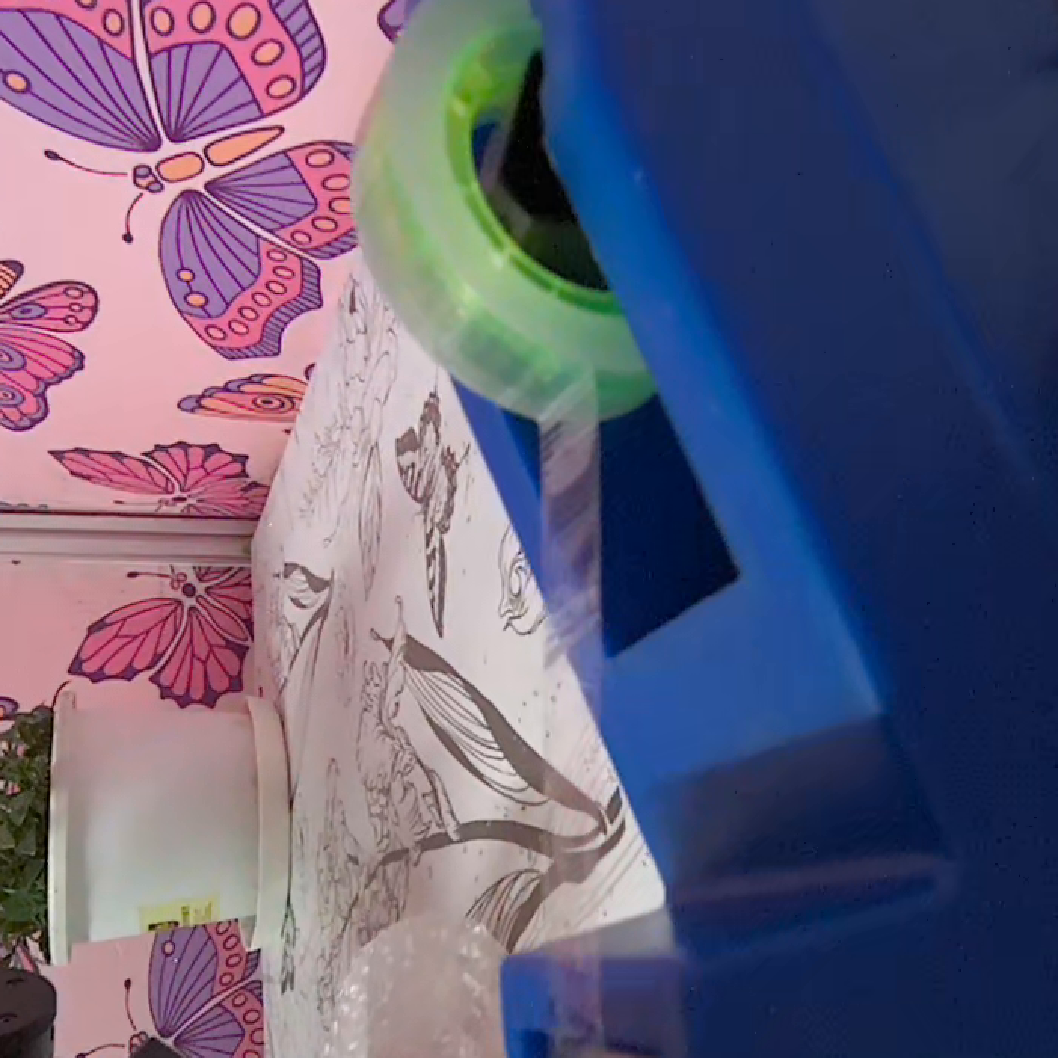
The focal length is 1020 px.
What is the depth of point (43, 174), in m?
0.483
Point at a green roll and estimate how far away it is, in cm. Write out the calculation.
Location: (533, 337)
Opposite edges: (410, 8), (538, 417)
Span in pixels = √((538 − 410)² + (417 − 8)²) = 429 px
True span ≈ 5.0 cm
Distance = focal length × true span / span in pixels = 1020 × 5.0 / 429 = 11.9 cm
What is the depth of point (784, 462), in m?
0.088
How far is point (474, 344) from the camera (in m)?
0.124
